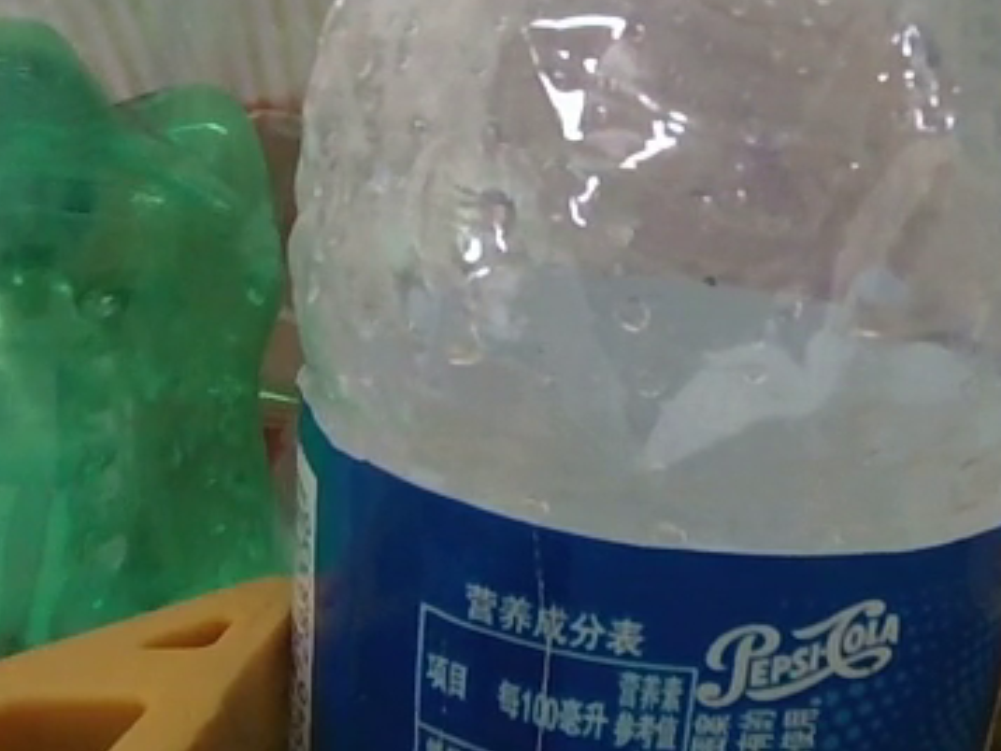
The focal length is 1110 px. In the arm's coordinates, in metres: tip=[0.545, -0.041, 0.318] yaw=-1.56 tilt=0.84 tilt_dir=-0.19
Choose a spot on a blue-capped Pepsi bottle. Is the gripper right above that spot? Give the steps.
Blue-capped Pepsi bottle: at (699, 180)
Going straight down, the gripper lands at: (649, 629)
Gap right in the image ≈ -0.005 m (as if seen from straight overhead; perspective puts the point's pixel right of the landing spot)
Gap up in the image ≈ 0.025 m
Image right, in the arm's axes = (cos(yaw), sin(yaw)) = (cos(-1.56), sin(-1.56)) = (0.011, -1.000)
Image up, in the arm's axes = (-sin(yaw), cos(yaw)) = (1.000, 0.011)
Move = gap right × image right + gap up × image up = -0.005 × (0.011, -1.000) + 0.025 × (1.000, 0.011) = (0.025, 0.005) m
Target = tip + move = (0.545, -0.041) + (0.025, 0.005) = (0.570, -0.036) m
Length of the move = √(0.025² + 0.005²) = 0.025 m
Lined up (within 0.02 m)? 0.025 ≥ 0.02, so no
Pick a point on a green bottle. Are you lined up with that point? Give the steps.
Green bottle: at (12, 284)
Going straight down, the gripper lands at: (649, 629)
Gap right in the image ≈ -0.064 m
Gap up in the image ≈ 0.036 m
Image right, in the arm's axes = (cos(yaw), sin(yaw)) = (cos(-1.56), sin(-1.56)) = (0.011, -1.000)
Image up, in the arm's axes = (-sin(yaw), cos(yaw)) = (1.000, 0.011)
Move = gap right × image right + gap up × image up = -0.064 × (0.011, -1.000) + 0.036 × (1.000, 0.011) = (0.035, 0.064) m
Target = tip + move = (0.545, -0.041) + (0.035, 0.064) = (0.580, 0.023) m
Length of the move = √(0.035² + 0.064²) = 0.073 m
Lined up (within 0.02 m)? 0.073 ≥ 0.02, so no
